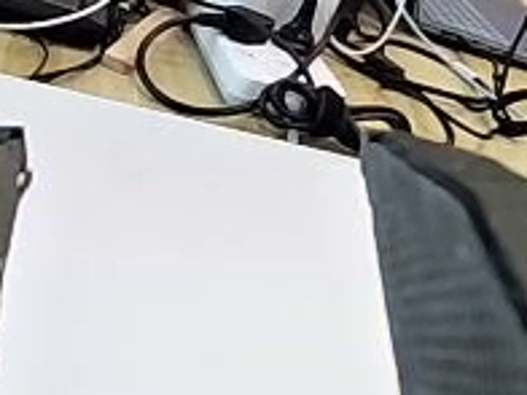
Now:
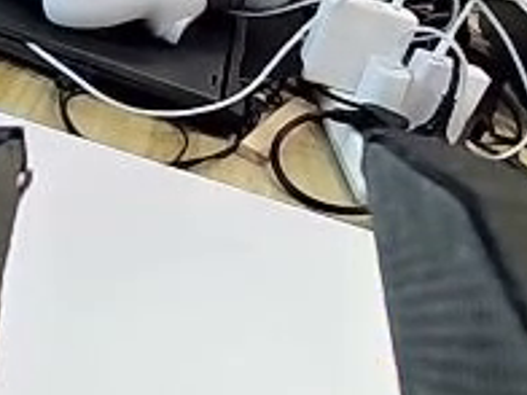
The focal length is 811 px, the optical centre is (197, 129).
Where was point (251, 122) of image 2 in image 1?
[115, 32]
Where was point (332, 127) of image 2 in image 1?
[198, 32]
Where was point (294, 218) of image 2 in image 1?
[163, 125]
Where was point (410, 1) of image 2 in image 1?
out of view
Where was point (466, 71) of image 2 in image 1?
out of view
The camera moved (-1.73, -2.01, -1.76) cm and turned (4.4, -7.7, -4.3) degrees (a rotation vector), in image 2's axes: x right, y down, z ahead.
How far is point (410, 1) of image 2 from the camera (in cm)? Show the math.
Same point in image 1: out of view, so can't triangulate
Estimated depth ≈ 67.1 cm
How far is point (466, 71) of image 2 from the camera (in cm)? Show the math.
Same point in image 1: out of view, so can't triangulate
Estimated depth ≈ 62.0 cm
